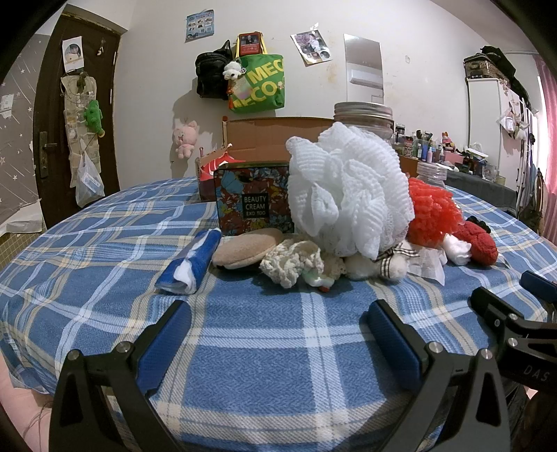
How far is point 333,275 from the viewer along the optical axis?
0.130 m

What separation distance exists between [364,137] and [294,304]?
11.2cm

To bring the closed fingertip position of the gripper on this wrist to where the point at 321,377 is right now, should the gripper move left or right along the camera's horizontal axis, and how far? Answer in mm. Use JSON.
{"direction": "right", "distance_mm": 18}

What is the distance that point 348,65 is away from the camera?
1.044 meters

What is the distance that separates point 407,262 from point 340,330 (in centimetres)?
7.5

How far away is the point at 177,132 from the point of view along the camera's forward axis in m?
1.183

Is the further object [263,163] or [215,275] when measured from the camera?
[263,163]

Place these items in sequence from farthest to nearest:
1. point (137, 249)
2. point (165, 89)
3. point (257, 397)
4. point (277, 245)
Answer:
point (165, 89) > point (137, 249) > point (277, 245) > point (257, 397)

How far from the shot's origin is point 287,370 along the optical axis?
0.080m

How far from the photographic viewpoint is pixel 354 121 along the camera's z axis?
0.497ft

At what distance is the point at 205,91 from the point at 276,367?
140.9 cm

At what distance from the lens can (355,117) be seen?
14.8 centimetres

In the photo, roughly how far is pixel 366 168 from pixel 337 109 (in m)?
0.088

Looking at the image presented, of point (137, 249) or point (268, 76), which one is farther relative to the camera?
point (268, 76)

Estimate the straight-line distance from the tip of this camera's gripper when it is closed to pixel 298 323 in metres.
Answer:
0.029

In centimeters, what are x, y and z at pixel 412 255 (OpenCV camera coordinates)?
(9.8, 1.0, 13.5)

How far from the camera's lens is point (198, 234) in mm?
188

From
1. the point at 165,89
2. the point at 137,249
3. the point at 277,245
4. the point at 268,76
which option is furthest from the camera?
the point at 165,89

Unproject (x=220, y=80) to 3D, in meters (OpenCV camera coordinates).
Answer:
(-0.338, -0.926, 0.939)

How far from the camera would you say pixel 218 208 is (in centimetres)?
17.9

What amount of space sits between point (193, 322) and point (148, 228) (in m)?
0.167

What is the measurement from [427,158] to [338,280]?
155.2cm

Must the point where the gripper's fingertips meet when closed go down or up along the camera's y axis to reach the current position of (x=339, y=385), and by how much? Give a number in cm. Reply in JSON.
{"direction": "down", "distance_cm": 2.5}

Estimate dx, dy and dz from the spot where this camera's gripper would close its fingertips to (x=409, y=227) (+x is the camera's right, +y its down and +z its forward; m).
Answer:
(0.109, -0.046, 0.024)

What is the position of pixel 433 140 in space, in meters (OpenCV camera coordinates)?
(1.163, -0.760, 1.168)

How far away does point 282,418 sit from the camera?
5.9 cm

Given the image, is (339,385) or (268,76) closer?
(339,385)
